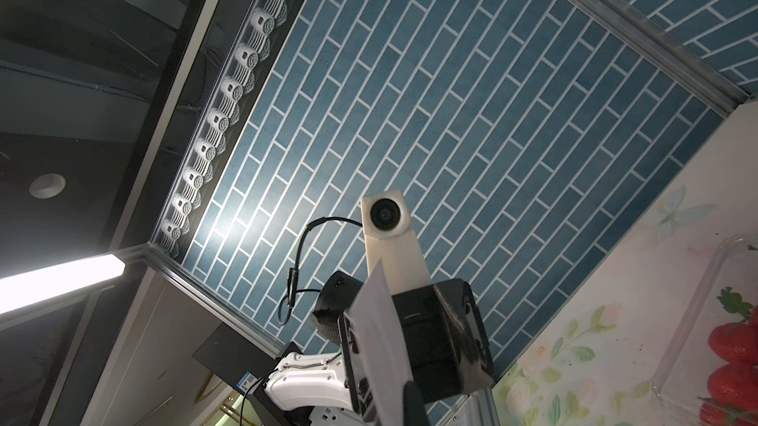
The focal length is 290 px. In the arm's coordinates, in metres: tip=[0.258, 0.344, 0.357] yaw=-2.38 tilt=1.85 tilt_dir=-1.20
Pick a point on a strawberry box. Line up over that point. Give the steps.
Strawberry box: pixel (728, 373)
Spot straight below the gripper: below the picture
Gap right in the picture ≈ 0.125 m
Gap up in the picture ≈ 0.167 m
Picture right, in the arm's axes = (cos(yaw), sin(yaw)) = (cos(-2.38), sin(-2.38)) = (-0.724, -0.690)
Picture up, in the arm's axes = (-sin(yaw), cos(yaw)) = (0.690, -0.724)
Move = gap right · picture right + gap up · picture up = 0.125 · (-0.724, -0.690) + 0.167 · (0.690, -0.724) = (0.025, -0.207) m
Goal = tip + move = (0.258, 0.344) + (0.025, -0.207) = (0.283, 0.137) m
Distance to move = √(0.025² + (-0.207)²) = 0.209 m
Lined up before the move (within 0.02 m)? 0.209 ≥ 0.02, so no
